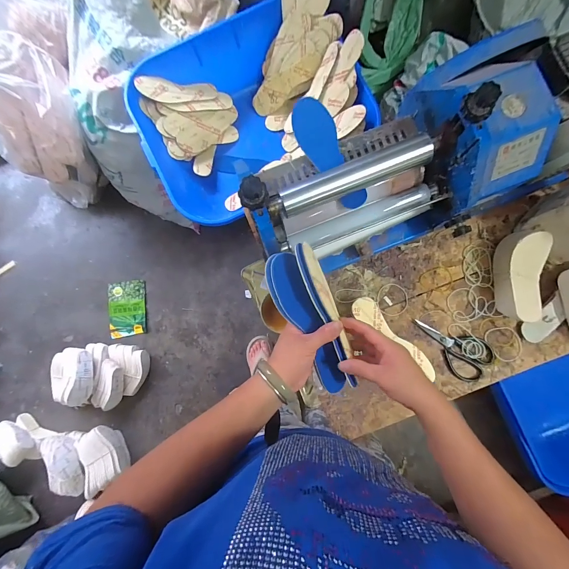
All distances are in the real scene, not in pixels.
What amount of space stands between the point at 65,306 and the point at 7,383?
466mm

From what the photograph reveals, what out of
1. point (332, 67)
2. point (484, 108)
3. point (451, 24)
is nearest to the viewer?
point (484, 108)

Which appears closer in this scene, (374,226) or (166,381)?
(374,226)

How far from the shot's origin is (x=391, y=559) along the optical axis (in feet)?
0.567

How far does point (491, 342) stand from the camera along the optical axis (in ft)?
2.098

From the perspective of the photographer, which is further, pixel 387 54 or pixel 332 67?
pixel 387 54

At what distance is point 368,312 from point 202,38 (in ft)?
2.974

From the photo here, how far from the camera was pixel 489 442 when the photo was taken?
1220 mm

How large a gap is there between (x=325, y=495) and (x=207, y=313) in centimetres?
122.0

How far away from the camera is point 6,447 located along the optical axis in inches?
47.57

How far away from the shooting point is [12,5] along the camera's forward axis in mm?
1106

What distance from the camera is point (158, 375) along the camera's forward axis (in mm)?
1343

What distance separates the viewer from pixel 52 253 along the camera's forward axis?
145.2cm

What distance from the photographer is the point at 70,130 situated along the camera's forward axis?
3.386ft

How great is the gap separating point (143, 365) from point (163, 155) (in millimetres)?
904

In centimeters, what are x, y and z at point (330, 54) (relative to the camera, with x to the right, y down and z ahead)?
(12.2, -61.6, 82.7)

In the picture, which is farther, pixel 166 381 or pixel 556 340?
pixel 166 381

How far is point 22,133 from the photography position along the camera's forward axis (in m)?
0.992

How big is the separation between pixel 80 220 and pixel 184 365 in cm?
88.8

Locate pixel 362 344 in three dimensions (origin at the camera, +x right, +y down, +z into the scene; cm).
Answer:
(12.0, 9.4, 44.9)

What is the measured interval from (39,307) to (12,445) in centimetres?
60.8

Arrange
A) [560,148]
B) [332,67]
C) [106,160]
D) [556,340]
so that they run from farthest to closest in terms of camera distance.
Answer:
[106,160]
[332,67]
[556,340]
[560,148]

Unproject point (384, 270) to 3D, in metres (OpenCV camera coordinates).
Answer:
(0.224, -0.028, 0.668)
